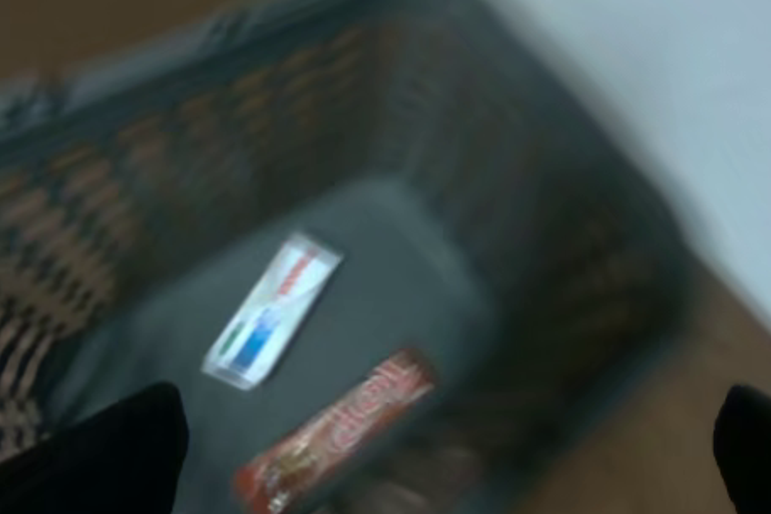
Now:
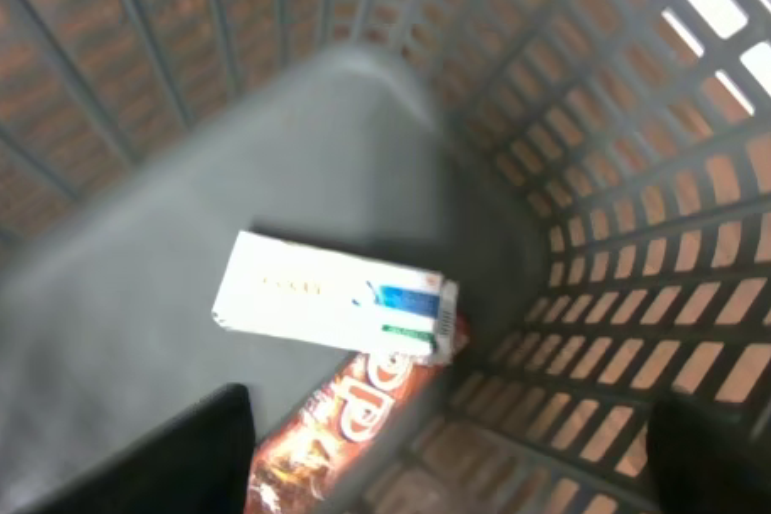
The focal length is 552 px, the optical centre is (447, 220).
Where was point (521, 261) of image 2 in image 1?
[484, 337]
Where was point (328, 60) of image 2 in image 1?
[362, 182]
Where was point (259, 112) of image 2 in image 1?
[309, 214]
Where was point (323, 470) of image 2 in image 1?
[313, 466]
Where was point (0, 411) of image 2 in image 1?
[115, 394]
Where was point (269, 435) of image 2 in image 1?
[282, 438]
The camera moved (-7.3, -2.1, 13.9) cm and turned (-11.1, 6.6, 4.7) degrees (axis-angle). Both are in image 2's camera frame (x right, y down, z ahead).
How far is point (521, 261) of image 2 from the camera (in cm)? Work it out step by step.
In image 1: (484, 337)
Lens distortion: small
Corrected for the turn = (484, 337) rotated by (11.1, -6.6, -4.7) degrees = (425, 228)
Shift in x = 425 - 521 = -96 px
Pixels from centre = 425 - 447 = -22 px
Depth = (focal length * move right - pixels from centre * move ahead) / shift = (552 * (-7.3) - (-22) * 13.9) / (-96) = (-4029.6 - (-305.8)) / (-96) = -3723.8 / (-96) = 38.8 cm
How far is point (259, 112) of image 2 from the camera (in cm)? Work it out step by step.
In image 1: (309, 214)
Lens distortion: small
Corrected for the turn = (309, 214) rotated by (11.1, -6.6, -4.7) degrees = (231, 118)
Shift in x = 231 - 259 = -28 px
Pixels from centre = 231 - 447 = -216 px
Depth = (focal length * move right - pixels from centre * move ahead) / shift = (552 * (-7.3) - (-216) * 13.9) / (-28) = (-4029.6 - (-3002.4)) / (-28) = -1027.2 / (-28) = 36.7 cm
